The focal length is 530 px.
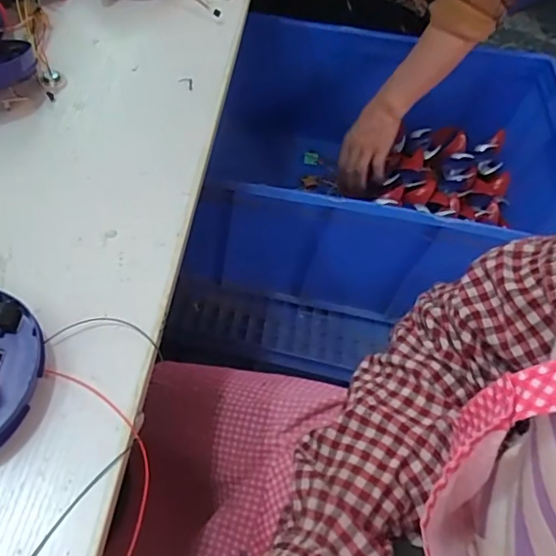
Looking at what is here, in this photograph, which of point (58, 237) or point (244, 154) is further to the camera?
point (244, 154)

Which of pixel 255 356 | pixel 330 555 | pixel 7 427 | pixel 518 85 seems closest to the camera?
pixel 7 427

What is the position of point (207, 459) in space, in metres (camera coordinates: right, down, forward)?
(-0.068, 0.165, 0.506)

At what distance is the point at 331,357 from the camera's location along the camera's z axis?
0.781 metres

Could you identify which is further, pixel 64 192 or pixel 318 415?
pixel 318 415

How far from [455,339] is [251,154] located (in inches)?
24.55

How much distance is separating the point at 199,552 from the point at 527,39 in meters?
2.030

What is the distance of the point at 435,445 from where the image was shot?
1.148ft

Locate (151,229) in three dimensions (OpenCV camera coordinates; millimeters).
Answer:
(-96, -37, 389)

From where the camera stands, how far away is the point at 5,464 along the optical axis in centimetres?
28.4

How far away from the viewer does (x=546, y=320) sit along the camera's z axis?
340 mm

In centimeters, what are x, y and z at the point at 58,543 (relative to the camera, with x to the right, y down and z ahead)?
(-11.3, 13.5, 27.2)

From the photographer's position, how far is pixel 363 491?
33.7 cm

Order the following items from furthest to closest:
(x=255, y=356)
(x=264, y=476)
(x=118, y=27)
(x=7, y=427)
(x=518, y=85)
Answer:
(x=518, y=85) > (x=255, y=356) > (x=118, y=27) > (x=264, y=476) > (x=7, y=427)

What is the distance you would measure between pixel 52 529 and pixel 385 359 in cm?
23.7

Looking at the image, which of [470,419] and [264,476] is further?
[264,476]

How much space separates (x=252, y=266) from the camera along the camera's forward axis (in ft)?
2.474

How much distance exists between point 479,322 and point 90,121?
1.123ft

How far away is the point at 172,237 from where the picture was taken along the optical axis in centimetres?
39.0

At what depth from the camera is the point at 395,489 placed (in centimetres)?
34.5

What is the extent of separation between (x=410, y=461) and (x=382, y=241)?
0.378 m

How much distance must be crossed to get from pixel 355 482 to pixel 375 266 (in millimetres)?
434

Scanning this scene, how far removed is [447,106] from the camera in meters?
0.934
